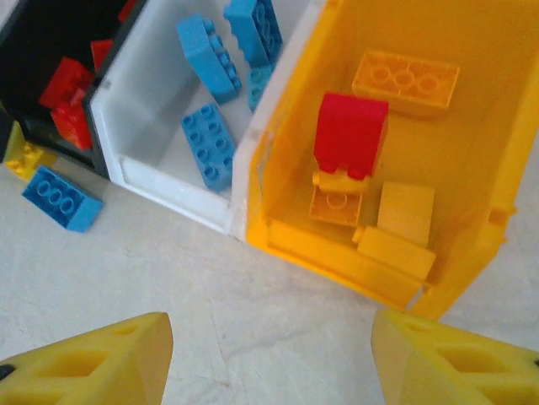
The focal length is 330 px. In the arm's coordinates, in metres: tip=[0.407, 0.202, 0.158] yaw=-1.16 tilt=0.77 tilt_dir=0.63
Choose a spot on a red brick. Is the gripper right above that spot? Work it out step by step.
Red brick: pixel (353, 131)
Where the gripper would land: (313, 313)
Error right in the picture ≈ 0.032 m
Error up in the picture ≈ 0.088 m
Picture right, in the arm's axes = (cos(yaw), sin(yaw)) = (cos(-1.16), sin(-1.16)) = (0.399, -0.917)
Picture up, in the arm's axes = (-sin(yaw), cos(yaw)) = (0.917, 0.399)
Move = error right * picture right + error up * picture up = 0.032 * (0.399, -0.917) + 0.088 * (0.917, 0.399) = (0.093, 0.006) m
Goal = tip + move = (0.407, 0.202) + (0.093, 0.006) = (0.500, 0.208) m
Distance to move = sqrt(0.093^2 + 0.006^2) = 0.093 m
Lined up (within 0.02 m)? 0.093 >= 0.02, so no
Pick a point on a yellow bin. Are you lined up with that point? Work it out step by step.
Yellow bin: pixel (302, 240)
Where the gripper would land: (313, 313)
Error right in the picture ≈ 0.000 m
Error up in the picture ≈ 0.043 m
Picture right, in the arm's axes = (cos(yaw), sin(yaw)) = (cos(-1.16), sin(-1.16)) = (0.399, -0.917)
Picture up, in the arm's axes = (-sin(yaw), cos(yaw)) = (0.917, 0.399)
Move = error right * picture right + error up * picture up = 0.000 * (0.399, -0.917) + 0.043 * (0.917, 0.399) = (0.039, 0.017) m
Goal = tip + move = (0.407, 0.202) + (0.039, 0.017) = (0.446, 0.219) m
Distance to move = sqrt(0.039^2 + 0.017^2) = 0.043 m
Lined up (within 0.02 m)? 0.043 >= 0.02, so no
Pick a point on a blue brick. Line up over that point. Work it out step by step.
Blue brick: pixel (61, 198)
Where the gripper would land: (313, 313)
Error right in the picture ≈ -0.204 m
Error up in the picture ≈ 0.092 m
Picture right, in the arm's axes = (cos(yaw), sin(yaw)) = (cos(-1.16), sin(-1.16)) = (0.399, -0.917)
Picture up, in the arm's axes = (-sin(yaw), cos(yaw)) = (0.917, 0.399)
Move = error right * picture right + error up * picture up = -0.204 * (0.399, -0.917) + 0.092 * (0.917, 0.399) = (0.003, 0.224) m
Goal = tip + move = (0.407, 0.202) + (0.003, 0.224) = (0.410, 0.426) m
Distance to move = sqrt(0.003^2 + 0.224^2) = 0.224 m
Lined up before moving (within 0.02 m)? 0.224 >= 0.02, so no
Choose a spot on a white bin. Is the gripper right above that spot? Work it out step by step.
White bin: pixel (182, 202)
Where the gripper would land: (313, 313)
Error right in the picture ≈ -0.084 m
Error up in the picture ≈ 0.075 m
Picture right, in the arm's axes = (cos(yaw), sin(yaw)) = (cos(-1.16), sin(-1.16)) = (0.399, -0.917)
Picture up, in the arm's axes = (-sin(yaw), cos(yaw)) = (0.917, 0.399)
Move = error right * picture right + error up * picture up = -0.084 * (0.399, -0.917) + 0.075 * (0.917, 0.399) = (0.035, 0.107) m
Goal = tip + move = (0.407, 0.202) + (0.035, 0.107) = (0.442, 0.309) m
Distance to move = sqrt(0.035^2 + 0.107^2) = 0.113 m
Lined up (within 0.02 m)? 0.113 >= 0.02, so no
